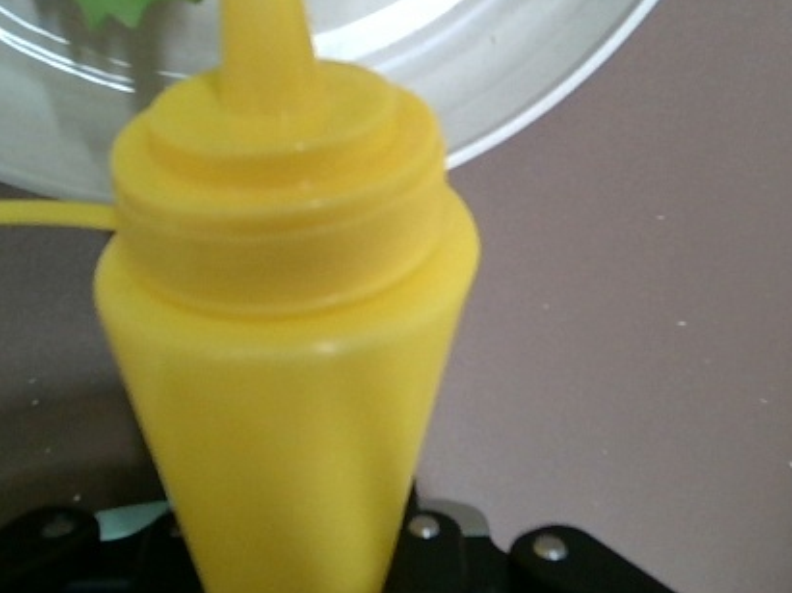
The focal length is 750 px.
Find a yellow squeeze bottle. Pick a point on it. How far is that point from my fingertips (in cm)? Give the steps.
Where the fingertips would meet: at (352, 472), depth ≈ 16.4 cm
Yellow squeeze bottle: at (288, 266), depth ≈ 7.1 cm
Ahead = object depth - fingertip depth = 7.1 - 16.4 = -9.3 cm
Right of the fingertips ≈ 0.0 cm
Down from the fingertips ≈ -5.4 cm
Total distance = √(ahead² + right² + down²) = √((-9.3)² + 0.0² + (-5.4)²) = 10.8 cm
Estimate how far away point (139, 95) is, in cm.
15.0
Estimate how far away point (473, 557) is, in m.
0.12
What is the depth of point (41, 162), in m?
0.14
